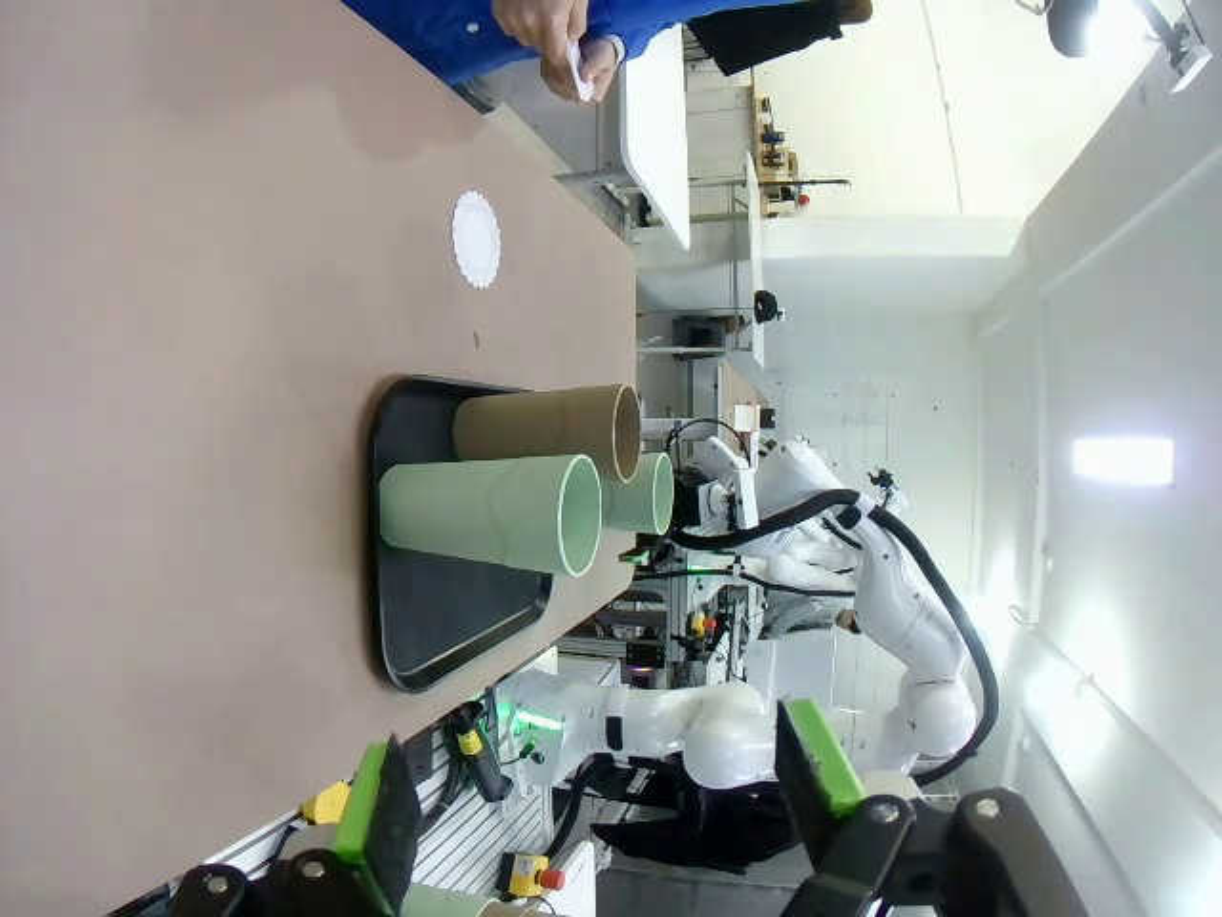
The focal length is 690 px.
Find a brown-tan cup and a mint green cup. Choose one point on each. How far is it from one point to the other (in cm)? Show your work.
Brown-tan cup: at (575, 421), depth ≈ 55.9 cm
Mint green cup: at (638, 505), depth ≈ 63.9 cm
Difference across the image ≈ 9.0 cm
Depth difference = 63.9 - 55.9 = 8.0 cm
Distance = sqrt(difference across the image^2 + depth difference^2) = sqrt(9.0^2 + 8.0^2) = 12.0 cm
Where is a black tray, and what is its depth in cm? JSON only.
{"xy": [443, 610], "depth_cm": 60.6}
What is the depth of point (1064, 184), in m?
3.037
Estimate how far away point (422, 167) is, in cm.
51.4
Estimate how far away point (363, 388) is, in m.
0.480
